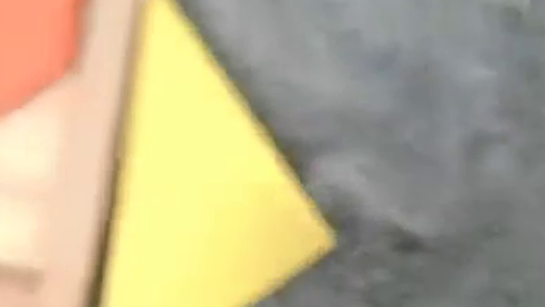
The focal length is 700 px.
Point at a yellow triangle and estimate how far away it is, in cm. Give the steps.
Position in the image: (217, 224)
Opposite edges: (118, 183), (317, 212)
Apparent size = √((317 − 118)² + (212 − 183)²) = 201 px
True size ≈ 4.5 cm
Depth = focal length × true size / apparent size = 700 × 4.5 / 201 = 15.7 cm
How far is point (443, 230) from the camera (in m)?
0.173
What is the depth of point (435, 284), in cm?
17.5
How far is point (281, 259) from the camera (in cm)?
16.0
